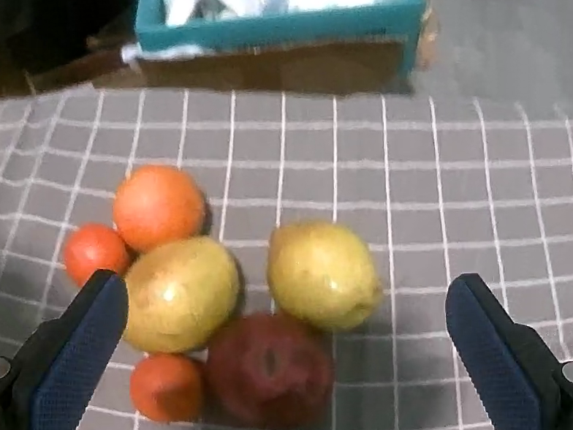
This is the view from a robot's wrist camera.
What width must the gripper clear to close on the yellow pear at pixel (323,278)?
63 millimeters, roughly.
Please compare the dark red apple at pixel (270,367) and the orange at pixel (160,205) and say which is nearer to the camera.
The dark red apple sits closer.
